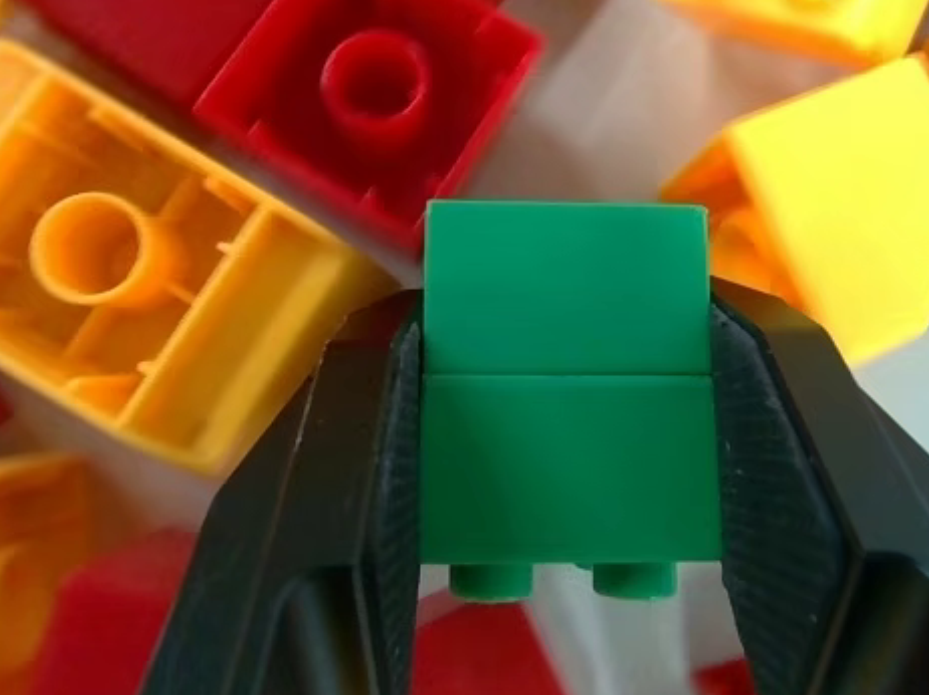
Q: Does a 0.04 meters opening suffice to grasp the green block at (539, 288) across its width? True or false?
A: true
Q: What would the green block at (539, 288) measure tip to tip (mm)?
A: Probably 31 millimeters.
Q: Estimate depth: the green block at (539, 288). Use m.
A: 0.086 meters, roughly.
